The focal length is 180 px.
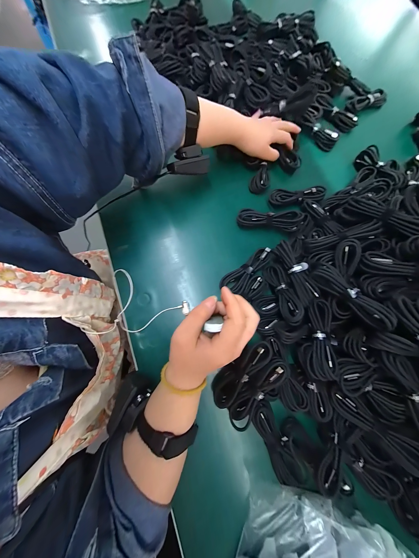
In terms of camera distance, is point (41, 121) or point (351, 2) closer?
point (41, 121)

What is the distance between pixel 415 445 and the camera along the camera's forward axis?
0.210 meters

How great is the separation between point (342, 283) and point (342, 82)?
522 millimetres

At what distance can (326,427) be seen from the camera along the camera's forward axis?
0.823 ft

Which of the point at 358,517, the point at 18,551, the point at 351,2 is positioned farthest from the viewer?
the point at 351,2

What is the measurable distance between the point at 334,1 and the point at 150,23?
1293mm

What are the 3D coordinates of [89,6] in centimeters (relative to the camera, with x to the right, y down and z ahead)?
(-32.0, -72.9, 47.2)

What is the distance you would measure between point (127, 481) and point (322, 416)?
0.257 meters

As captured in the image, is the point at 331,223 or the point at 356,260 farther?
the point at 331,223

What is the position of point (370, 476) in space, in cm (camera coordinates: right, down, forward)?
(22.3, 27.4, 24.4)

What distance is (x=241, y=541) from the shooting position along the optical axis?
236 millimetres

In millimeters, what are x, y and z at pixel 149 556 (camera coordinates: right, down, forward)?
(-63, 290, 184)

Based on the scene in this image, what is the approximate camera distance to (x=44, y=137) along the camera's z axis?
164mm

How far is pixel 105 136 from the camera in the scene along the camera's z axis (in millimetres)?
202

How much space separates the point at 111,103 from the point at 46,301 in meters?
0.229

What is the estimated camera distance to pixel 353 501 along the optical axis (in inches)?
9.90

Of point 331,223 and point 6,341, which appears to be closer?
point 6,341

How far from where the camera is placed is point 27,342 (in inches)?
6.31

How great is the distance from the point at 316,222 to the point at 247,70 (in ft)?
1.244

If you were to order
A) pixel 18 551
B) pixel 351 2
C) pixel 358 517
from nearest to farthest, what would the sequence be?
pixel 18 551
pixel 358 517
pixel 351 2

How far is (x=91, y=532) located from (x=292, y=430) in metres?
0.247

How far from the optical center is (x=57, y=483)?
0.608ft

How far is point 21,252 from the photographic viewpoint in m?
0.165
